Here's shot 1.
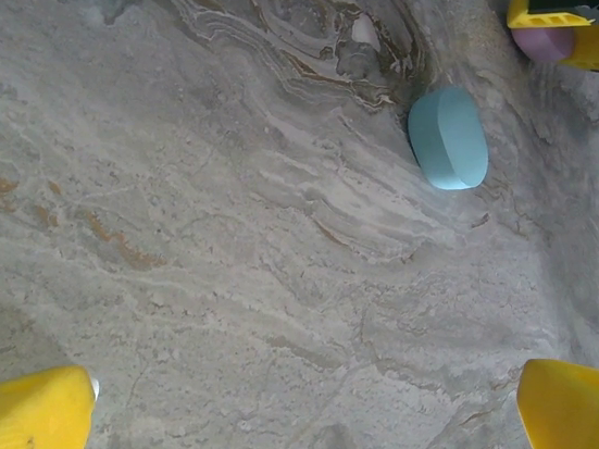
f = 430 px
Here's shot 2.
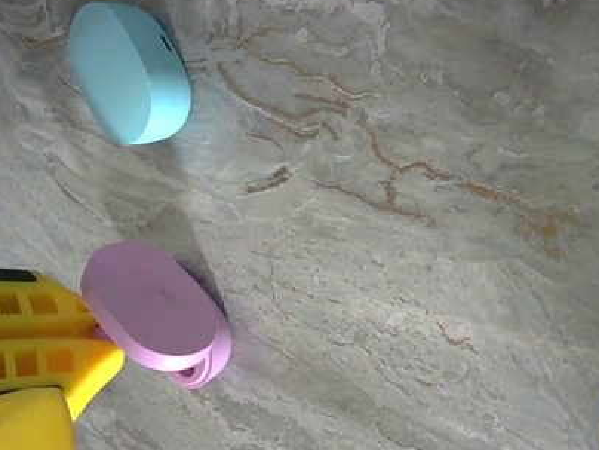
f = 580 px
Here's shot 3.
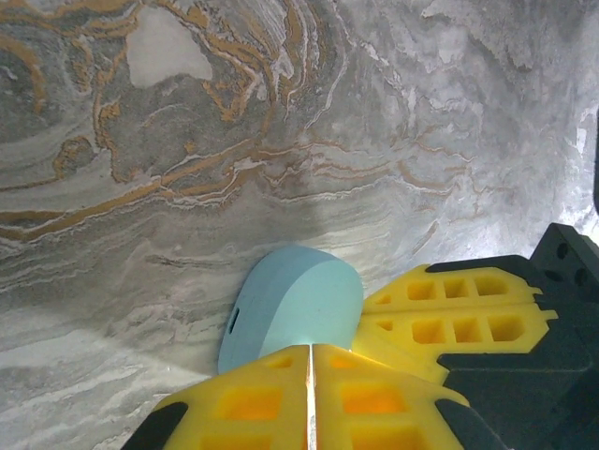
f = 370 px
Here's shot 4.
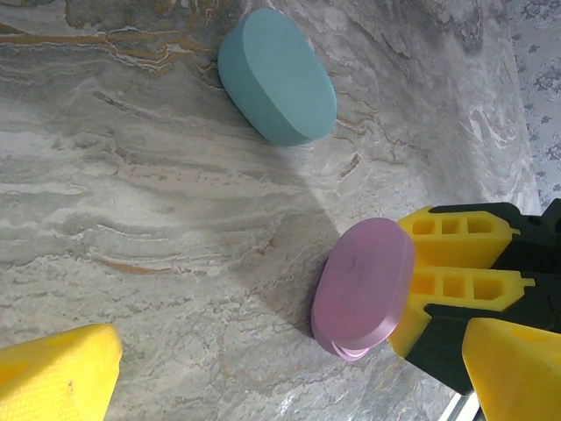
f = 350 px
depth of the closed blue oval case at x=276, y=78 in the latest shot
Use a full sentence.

The z-distance from the camera to the closed blue oval case at x=276, y=78 in the latest shot is 13.7 cm.

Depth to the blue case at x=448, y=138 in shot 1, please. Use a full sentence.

Along the camera's viewing axis, the blue case at x=448, y=138 in shot 1 is 23.1 cm out.

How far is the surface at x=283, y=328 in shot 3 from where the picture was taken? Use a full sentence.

The camera sees the surface at x=283, y=328 in shot 3 at a depth of 10.6 cm.

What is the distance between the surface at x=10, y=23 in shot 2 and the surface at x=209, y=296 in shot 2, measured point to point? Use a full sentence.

The straight-line distance between the surface at x=10, y=23 in shot 2 and the surface at x=209, y=296 in shot 2 is 18.4 cm.

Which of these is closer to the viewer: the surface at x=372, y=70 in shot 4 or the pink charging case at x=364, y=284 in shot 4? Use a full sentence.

Of the two, the surface at x=372, y=70 in shot 4 and the pink charging case at x=364, y=284 in shot 4, the one nearest the camera is the pink charging case at x=364, y=284 in shot 4.

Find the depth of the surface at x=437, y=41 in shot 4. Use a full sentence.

In camera coordinates, the surface at x=437, y=41 in shot 4 has a depth of 31.9 cm.

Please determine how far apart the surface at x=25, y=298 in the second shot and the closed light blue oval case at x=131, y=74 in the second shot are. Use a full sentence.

The closed light blue oval case at x=131, y=74 in the second shot lies at a distance from the surface at x=25, y=298 in the second shot of about 9.3 cm.

